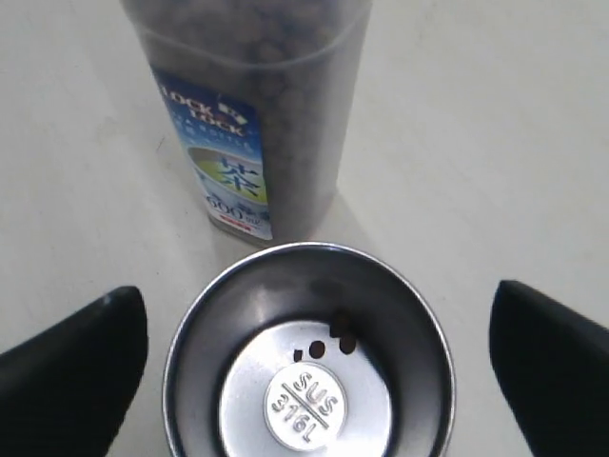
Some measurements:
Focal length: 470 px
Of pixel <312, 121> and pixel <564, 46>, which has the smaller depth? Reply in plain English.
Pixel <312, 121>, by the look of it.
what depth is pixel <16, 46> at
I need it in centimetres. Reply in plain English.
Roughly 31.3 centimetres.
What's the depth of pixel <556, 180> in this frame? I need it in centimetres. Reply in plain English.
Depth: 27.9 centimetres.
